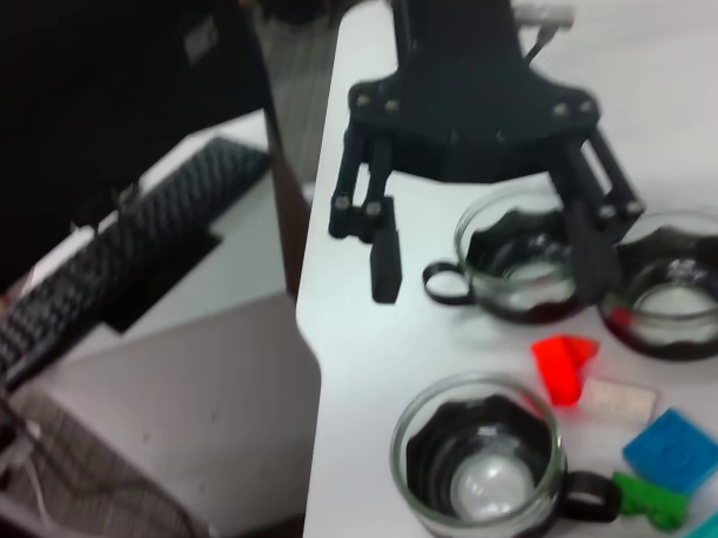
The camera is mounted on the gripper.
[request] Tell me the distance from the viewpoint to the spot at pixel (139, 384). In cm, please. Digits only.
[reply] 84.8
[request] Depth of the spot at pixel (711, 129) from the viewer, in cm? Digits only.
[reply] 43.6
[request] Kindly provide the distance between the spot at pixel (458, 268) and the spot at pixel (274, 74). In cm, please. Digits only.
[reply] 177.5
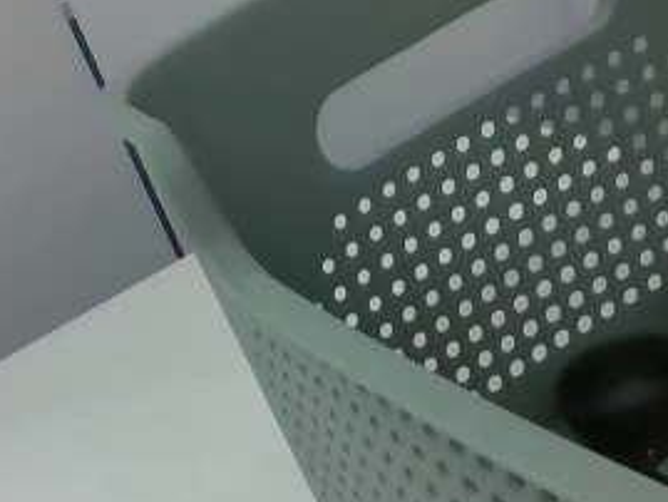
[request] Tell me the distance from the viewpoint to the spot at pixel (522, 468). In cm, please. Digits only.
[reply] 25.5
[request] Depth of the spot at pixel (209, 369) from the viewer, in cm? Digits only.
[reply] 67.8
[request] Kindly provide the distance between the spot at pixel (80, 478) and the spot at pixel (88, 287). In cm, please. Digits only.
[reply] 35.3
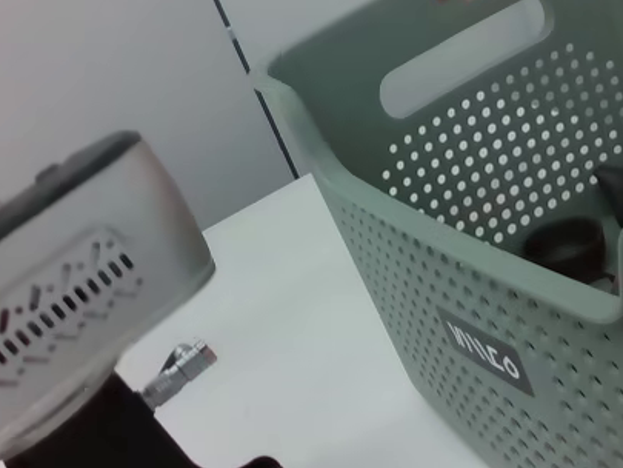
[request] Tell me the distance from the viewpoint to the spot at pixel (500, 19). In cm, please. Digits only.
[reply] 92.9
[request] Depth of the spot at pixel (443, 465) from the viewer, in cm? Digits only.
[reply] 44.0
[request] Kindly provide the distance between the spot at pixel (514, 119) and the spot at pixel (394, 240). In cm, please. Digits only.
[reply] 18.8
